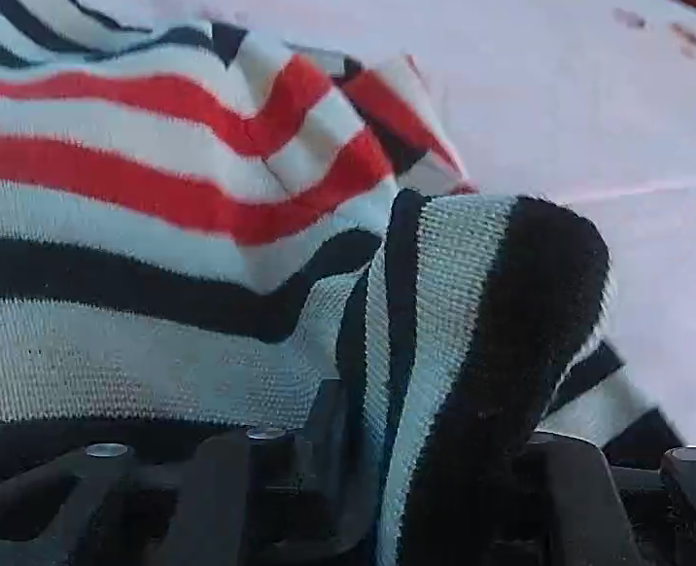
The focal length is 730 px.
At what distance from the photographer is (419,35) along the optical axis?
408 millimetres

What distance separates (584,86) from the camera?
1.468 feet

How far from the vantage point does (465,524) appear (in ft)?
0.311

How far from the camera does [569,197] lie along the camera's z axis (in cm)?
34.8

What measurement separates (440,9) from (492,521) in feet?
1.360

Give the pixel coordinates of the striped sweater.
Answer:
(91, 219)

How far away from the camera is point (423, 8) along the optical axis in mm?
439

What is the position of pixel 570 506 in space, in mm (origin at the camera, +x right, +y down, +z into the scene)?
(26, 27, 81)

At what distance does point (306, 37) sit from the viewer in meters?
0.360

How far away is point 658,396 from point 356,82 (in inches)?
7.52

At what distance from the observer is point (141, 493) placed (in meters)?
0.091

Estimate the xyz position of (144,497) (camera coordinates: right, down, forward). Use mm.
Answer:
(-27, 28, 91)

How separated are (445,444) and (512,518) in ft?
0.046

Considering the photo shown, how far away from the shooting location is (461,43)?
42.3cm
